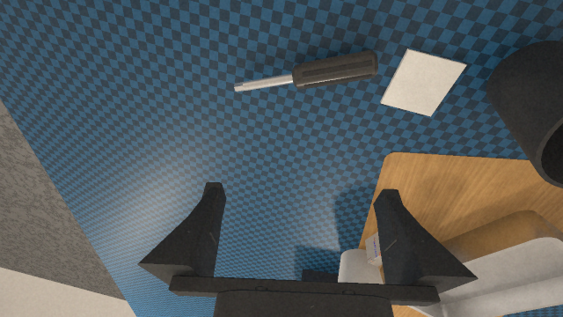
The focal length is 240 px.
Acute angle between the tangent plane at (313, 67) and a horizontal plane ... 53°
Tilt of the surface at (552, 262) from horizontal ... 0°
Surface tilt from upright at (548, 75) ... 8°
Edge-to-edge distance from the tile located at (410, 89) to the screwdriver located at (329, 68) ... 2.0 cm
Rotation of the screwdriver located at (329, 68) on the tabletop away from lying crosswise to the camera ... 13°
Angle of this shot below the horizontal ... 50°
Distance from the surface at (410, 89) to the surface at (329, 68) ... 8.3 cm
